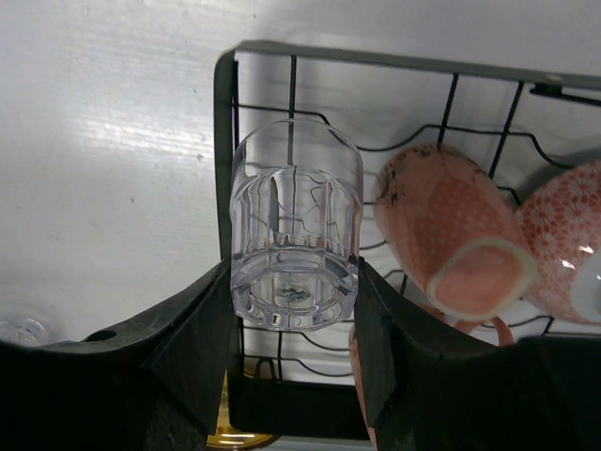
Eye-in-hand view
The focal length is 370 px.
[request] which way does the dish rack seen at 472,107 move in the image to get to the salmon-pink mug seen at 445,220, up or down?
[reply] down
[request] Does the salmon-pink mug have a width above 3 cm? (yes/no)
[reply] Yes
